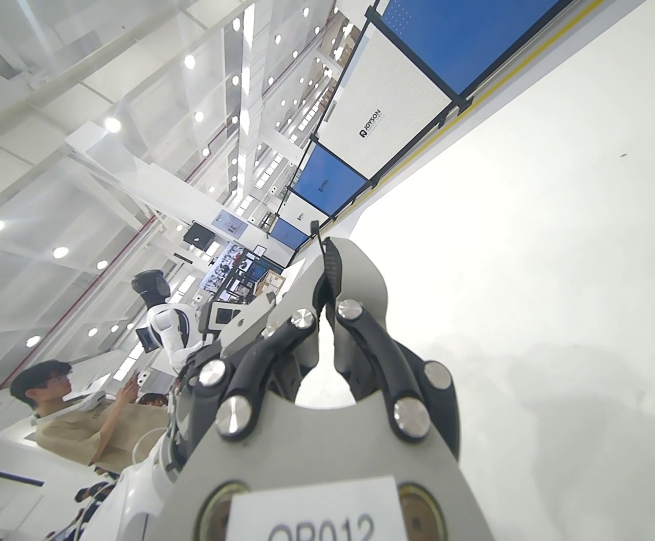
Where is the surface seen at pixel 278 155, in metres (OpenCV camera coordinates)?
(-1.308, -2.516, 5.777)

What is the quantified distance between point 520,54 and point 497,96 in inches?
13.40

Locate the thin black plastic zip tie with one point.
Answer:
(313,227)

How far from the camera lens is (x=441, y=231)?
1.095 feet

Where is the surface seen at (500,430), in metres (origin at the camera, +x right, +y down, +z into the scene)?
(0.114, 0.118, 0.156)

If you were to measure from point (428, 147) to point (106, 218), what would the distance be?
5.289m

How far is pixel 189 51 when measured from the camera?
3.419 meters

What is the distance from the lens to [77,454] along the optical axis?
3.805 ft

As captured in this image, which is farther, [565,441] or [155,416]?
[155,416]

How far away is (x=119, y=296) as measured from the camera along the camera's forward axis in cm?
498.6

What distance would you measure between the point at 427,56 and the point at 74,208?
5.058 metres

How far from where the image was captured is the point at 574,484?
116 millimetres

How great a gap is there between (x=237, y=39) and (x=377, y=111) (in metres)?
3.735

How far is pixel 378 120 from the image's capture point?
8.149 feet

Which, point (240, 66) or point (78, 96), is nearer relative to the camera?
point (78, 96)

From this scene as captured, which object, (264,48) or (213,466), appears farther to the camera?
(264,48)

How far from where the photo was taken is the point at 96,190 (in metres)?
3.564

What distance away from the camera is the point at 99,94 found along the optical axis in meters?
2.834
